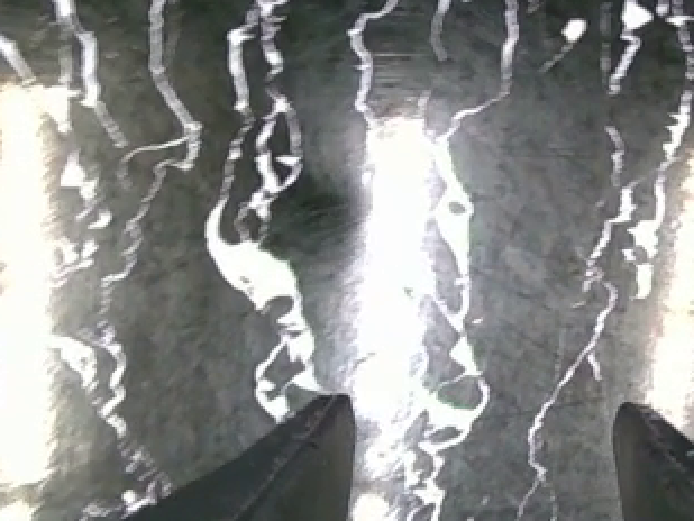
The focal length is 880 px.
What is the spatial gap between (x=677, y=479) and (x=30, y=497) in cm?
22.3

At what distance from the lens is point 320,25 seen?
257 mm

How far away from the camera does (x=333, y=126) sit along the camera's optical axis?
0.864 ft

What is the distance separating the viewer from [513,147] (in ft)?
0.890

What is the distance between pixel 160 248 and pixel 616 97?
147 mm

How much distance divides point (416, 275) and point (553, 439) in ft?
0.255

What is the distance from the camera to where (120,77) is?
0.253m

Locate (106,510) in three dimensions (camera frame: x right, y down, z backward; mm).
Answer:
(-72, 77, -279)

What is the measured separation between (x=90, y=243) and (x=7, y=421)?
0.190 feet

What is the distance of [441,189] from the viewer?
0.890ft

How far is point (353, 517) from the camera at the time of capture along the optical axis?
11.45 inches

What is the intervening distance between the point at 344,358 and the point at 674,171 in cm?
12.5

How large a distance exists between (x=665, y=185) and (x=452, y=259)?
0.251ft

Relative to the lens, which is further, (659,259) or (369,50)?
(659,259)

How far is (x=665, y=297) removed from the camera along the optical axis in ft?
0.949

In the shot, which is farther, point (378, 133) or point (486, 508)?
point (486, 508)

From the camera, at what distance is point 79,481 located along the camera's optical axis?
27.6 centimetres

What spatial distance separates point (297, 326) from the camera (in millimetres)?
275

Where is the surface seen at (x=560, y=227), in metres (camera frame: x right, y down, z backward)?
(0.069, -0.011, -0.279)

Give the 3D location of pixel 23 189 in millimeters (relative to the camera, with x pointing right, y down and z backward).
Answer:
(-86, -19, -256)

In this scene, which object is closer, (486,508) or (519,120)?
(519,120)
